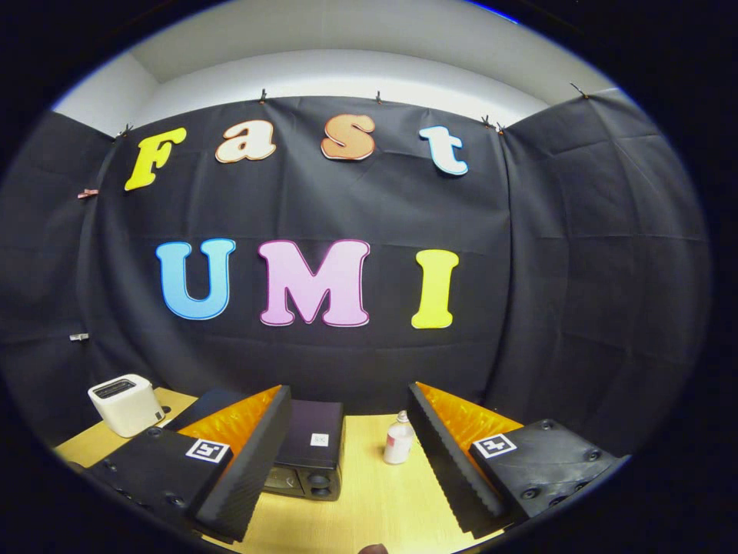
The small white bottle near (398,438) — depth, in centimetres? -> roughly 43.6 centimetres
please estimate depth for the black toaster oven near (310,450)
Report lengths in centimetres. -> roughly 30.1 centimetres
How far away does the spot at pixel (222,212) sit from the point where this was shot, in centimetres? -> roughly 74.7 centimetres
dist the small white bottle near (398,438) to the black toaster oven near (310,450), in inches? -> roughly 8.8 inches
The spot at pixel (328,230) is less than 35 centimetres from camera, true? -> no
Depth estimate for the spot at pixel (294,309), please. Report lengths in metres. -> roughly 0.797 metres
